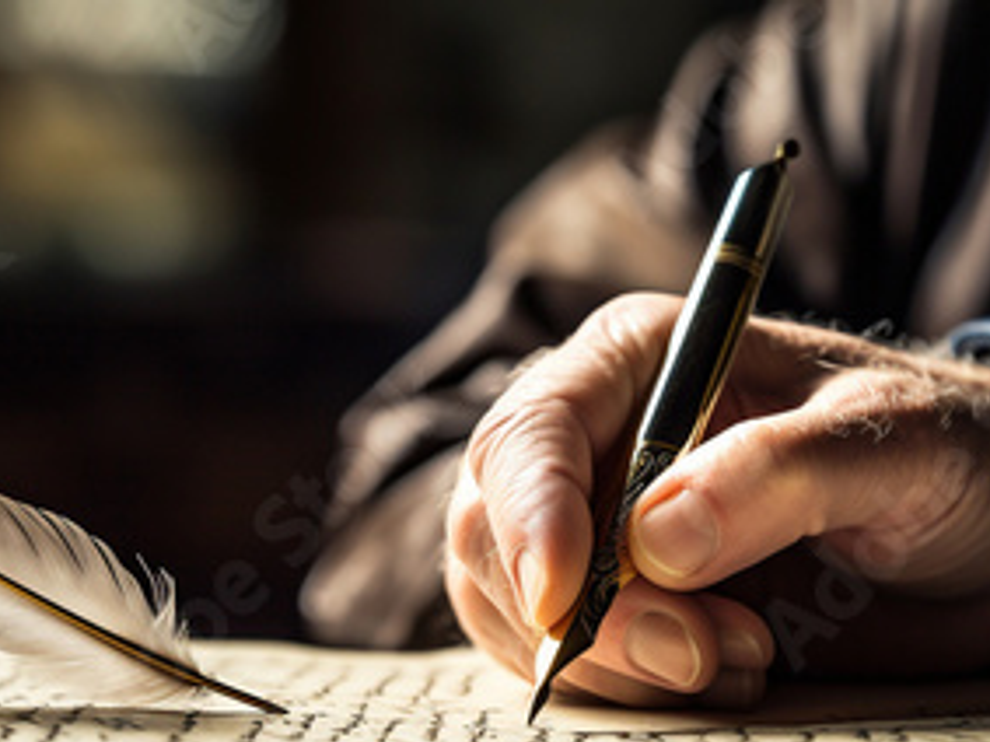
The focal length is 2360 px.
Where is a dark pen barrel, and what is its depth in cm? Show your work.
Pixel: (676, 393)
Edges: (529, 715), (788, 141)
Span in pixels = √((788 − 529)² + (715 − 141)²) = 630 px
True span ≈ 13.5 cm
Distance = focal length × true span / span in pixels = 2360 × 13.5 / 630 = 50.6 cm
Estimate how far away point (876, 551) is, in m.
0.548
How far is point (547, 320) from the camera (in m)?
0.779
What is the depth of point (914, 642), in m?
0.564
